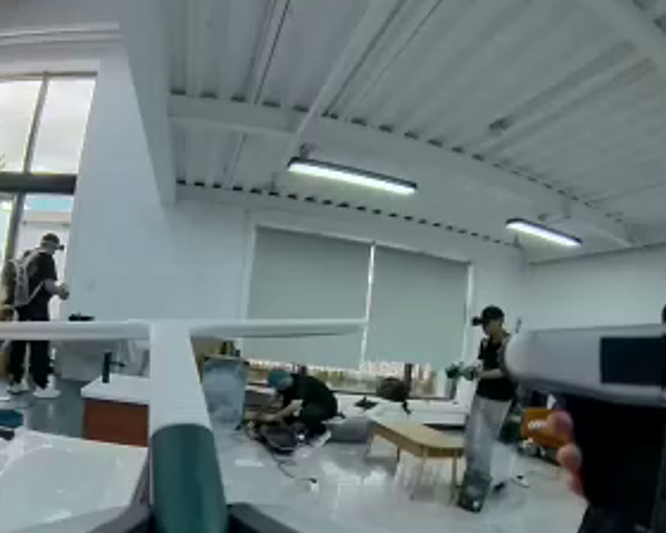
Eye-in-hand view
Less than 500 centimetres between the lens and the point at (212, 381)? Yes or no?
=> Yes
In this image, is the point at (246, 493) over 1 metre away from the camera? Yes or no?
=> Yes
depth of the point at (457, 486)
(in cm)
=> 288.9 centimetres
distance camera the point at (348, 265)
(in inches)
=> 196.8 inches
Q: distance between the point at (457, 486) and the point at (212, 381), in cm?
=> 254.6 centimetres
